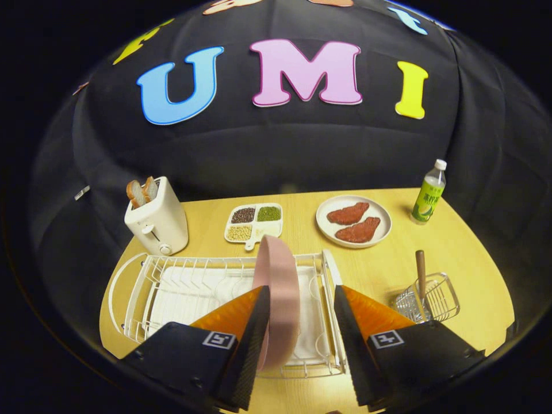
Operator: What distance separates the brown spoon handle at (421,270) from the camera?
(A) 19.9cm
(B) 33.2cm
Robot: (A)
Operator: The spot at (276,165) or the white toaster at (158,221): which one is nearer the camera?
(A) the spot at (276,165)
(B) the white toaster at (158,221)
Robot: (B)
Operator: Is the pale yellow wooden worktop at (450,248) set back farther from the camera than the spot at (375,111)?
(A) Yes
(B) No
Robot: (B)
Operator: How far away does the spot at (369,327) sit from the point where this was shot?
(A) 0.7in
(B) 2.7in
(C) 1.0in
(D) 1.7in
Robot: (B)
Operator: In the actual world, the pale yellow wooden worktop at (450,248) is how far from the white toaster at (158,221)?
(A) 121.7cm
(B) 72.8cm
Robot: (B)
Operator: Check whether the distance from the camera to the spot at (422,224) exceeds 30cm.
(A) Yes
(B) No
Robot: (A)
